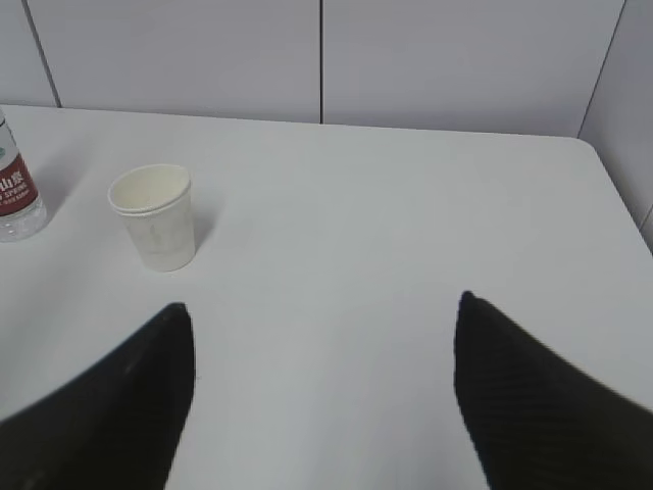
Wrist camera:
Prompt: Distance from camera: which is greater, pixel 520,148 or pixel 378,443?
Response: pixel 520,148

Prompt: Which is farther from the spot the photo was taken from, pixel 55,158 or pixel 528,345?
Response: pixel 55,158

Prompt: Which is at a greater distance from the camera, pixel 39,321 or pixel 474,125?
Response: pixel 474,125

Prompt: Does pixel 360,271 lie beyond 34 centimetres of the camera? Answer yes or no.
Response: yes

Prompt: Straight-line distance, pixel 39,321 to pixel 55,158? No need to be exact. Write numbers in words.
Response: twenty-eight centimetres

